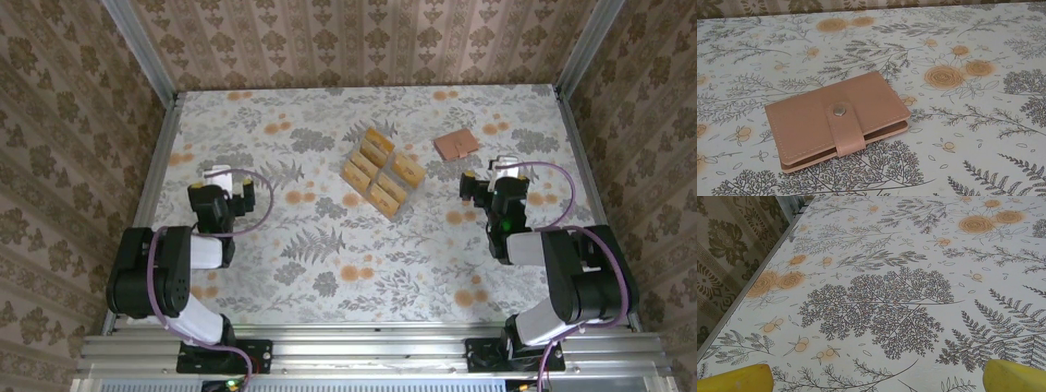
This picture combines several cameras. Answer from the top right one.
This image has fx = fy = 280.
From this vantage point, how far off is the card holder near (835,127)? 21.3cm
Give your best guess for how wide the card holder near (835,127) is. 10.3cm
